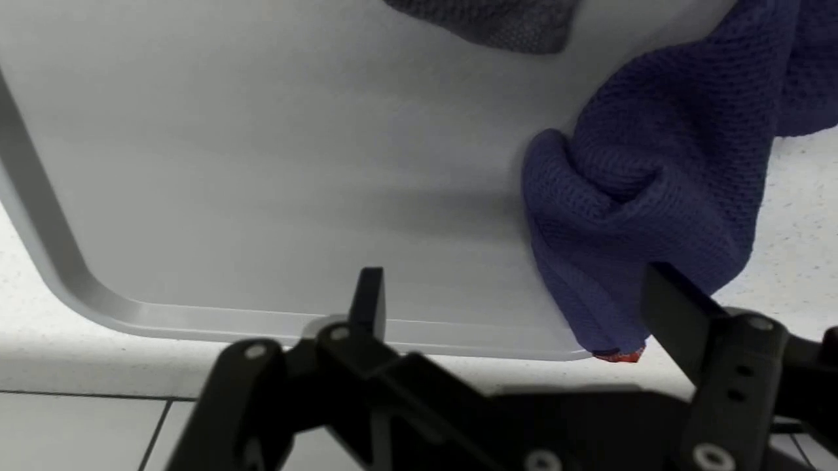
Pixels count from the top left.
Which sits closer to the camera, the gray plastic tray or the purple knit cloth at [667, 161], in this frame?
The purple knit cloth
